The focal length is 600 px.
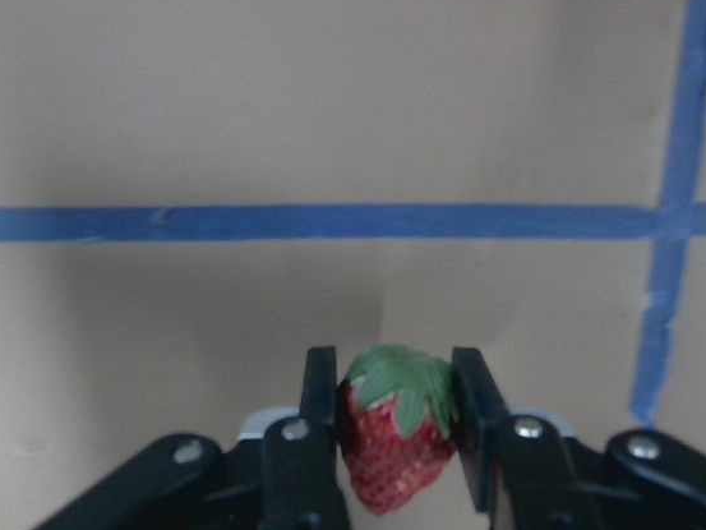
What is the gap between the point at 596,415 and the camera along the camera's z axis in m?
0.184

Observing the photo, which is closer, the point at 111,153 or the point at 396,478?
the point at 396,478

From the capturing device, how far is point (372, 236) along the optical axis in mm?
163

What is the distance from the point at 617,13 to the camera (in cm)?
14.5

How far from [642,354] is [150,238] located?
14.6 cm

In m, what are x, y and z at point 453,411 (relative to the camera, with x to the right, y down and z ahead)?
(0.023, 0.033, 0.135)

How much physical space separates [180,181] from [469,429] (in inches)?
3.75

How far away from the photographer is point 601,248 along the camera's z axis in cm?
16.6

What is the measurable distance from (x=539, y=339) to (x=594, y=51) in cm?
8.0

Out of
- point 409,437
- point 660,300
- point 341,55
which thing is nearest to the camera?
point 409,437

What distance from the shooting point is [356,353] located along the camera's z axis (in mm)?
175

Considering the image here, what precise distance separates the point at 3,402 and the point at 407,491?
127 millimetres

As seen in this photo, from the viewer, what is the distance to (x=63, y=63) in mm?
147

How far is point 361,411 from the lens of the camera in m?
0.129

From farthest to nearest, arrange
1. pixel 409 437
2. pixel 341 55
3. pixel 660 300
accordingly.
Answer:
pixel 660 300, pixel 341 55, pixel 409 437

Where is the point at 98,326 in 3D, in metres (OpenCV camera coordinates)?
(-0.073, 0.018, 0.171)

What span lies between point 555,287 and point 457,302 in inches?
1.10

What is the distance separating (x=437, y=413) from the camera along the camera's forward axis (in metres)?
0.129

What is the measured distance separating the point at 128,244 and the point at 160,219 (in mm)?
12

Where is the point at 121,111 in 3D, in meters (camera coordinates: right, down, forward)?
(-0.059, -0.039, 0.151)

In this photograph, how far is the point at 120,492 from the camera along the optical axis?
97 mm

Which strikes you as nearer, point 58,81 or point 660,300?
point 58,81

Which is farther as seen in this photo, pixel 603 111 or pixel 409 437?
pixel 603 111
